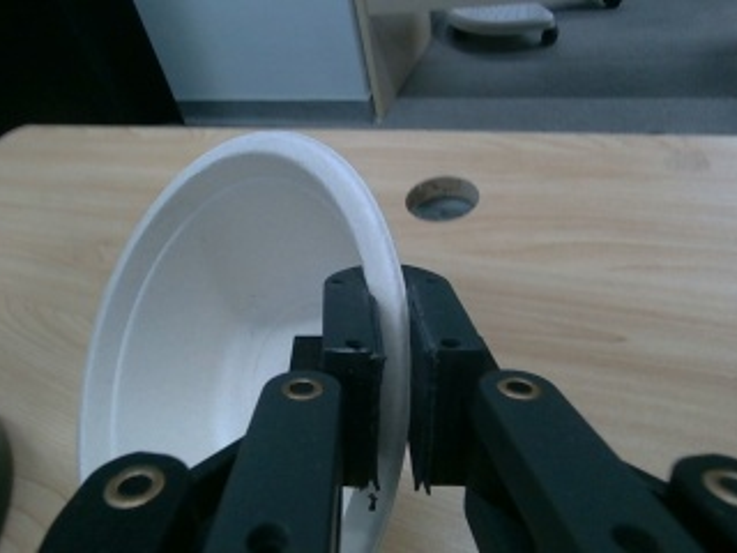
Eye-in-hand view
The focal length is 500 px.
<question>Checking: how far is the white bowl at (231, 321) from my camera right now? Measure in meters.</question>
<answer>about 0.20 meters</answer>
<question>Kindly provide the distance between point (208, 390) and the white bowl at (231, 321). Measure in meters.</question>
<answer>about 0.03 meters</answer>
<question>Of point (722, 24) and point (208, 390), which one is farther from the camera?</question>
<answer>point (722, 24)</answer>
<question>For point (701, 321) and point (470, 44), whose distance to the camera is larger?</question>
<answer>point (470, 44)</answer>
<question>In terms of depth, which comes first from the camera: point (489, 70) or point (371, 40)?</question>
<answer>point (371, 40)</answer>
<question>What's the distance to point (616, 28) from the camera position? Measure in meters.</question>
<answer>about 1.80 meters</answer>
<question>Point (470, 44) to point (489, 70), how far? Measure in meters.</question>
<answer>about 0.24 meters</answer>
